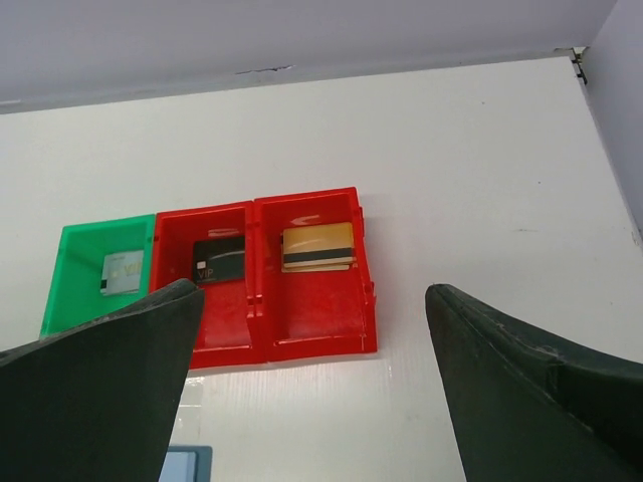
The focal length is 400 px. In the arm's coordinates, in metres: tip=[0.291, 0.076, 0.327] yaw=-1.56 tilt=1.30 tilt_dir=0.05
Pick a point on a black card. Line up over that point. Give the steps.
Black card: pixel (219, 258)
Spot straight below the gripper: (354, 372)
Offset right in the picture ≈ -0.169 m
Offset up in the picture ≈ 0.142 m
Picture right, in the arm's axes = (cos(yaw), sin(yaw)) = (cos(-1.56), sin(-1.56)) = (0.011, -1.000)
Picture up, in the arm's axes = (-sin(yaw), cos(yaw)) = (1.000, 0.011)
Move = offset right * picture right + offset up * picture up = -0.169 * (0.011, -1.000) + 0.142 * (1.000, 0.011) = (0.140, 0.171) m
Goal = tip + move = (0.291, 0.076) + (0.140, 0.171) = (0.431, 0.247) m
Length of the move = sqrt(0.140^2 + 0.171^2) = 0.221 m
Lined up to begin with (within 0.02 m)? 0.221 >= 0.02, so no
